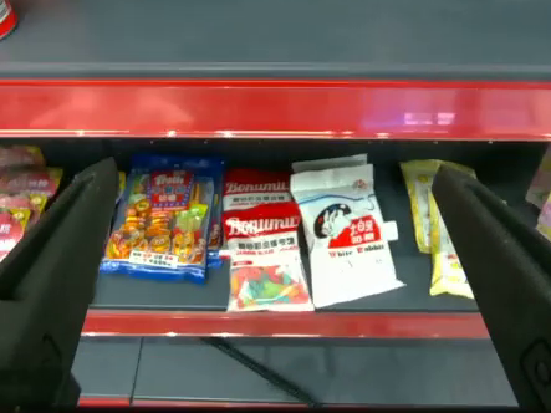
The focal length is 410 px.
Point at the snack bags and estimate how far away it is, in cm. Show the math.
Pixel: (261, 234)
Edge pixels: (265, 204), (270, 309)
Size in pixels = √((270 - 265)² + (309 - 204)²) = 105 px
Actual size ≈ 16.5 cm
Distance from the camera = focal length × actual size / size in pixels = 410 × 16.5 / 105 = 64.4 cm
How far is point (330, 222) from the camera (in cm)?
63.6
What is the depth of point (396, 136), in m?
0.284
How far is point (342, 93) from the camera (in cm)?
27.3
